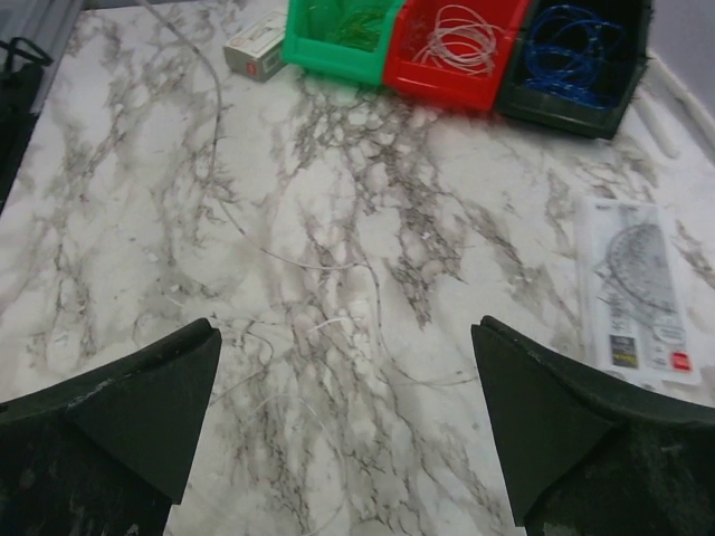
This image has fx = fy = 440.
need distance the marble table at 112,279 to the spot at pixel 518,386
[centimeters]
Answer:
roughly 37.3 cm
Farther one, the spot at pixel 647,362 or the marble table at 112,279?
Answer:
the marble table at 112,279
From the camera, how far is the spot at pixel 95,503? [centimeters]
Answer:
roughly 8.2 cm
